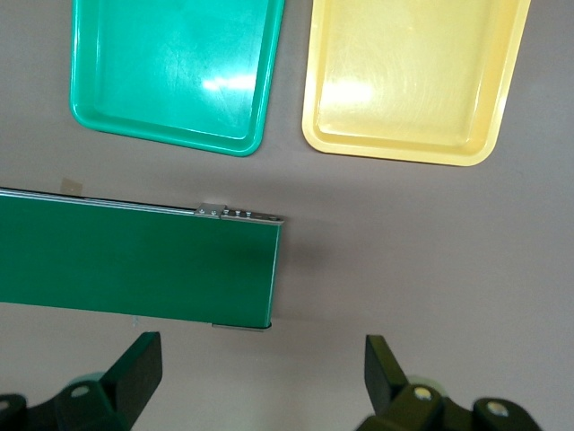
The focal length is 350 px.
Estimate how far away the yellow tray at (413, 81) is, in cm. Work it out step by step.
Physical size: about 26.4 cm
Opposite edges: (307, 65), (509, 84)
Apparent size = sqrt((509 - 307)^2 + (84 - 65)^2) = 203 px
Distance from the camera = focal length * physical size / apparent size = 350 * 26.4 / 203 = 45.5 cm
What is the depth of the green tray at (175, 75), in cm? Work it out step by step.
Physical size: about 25.5 cm
Opposite edges: (70, 72), (270, 78)
Apparent size = sqrt((270 - 70)^2 + (78 - 72)^2) = 200 px
Distance from the camera = focal length * physical size / apparent size = 350 * 25.5 / 200 = 44.6 cm
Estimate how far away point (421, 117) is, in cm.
48.0
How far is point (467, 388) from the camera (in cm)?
59.6
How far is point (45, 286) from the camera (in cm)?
45.9
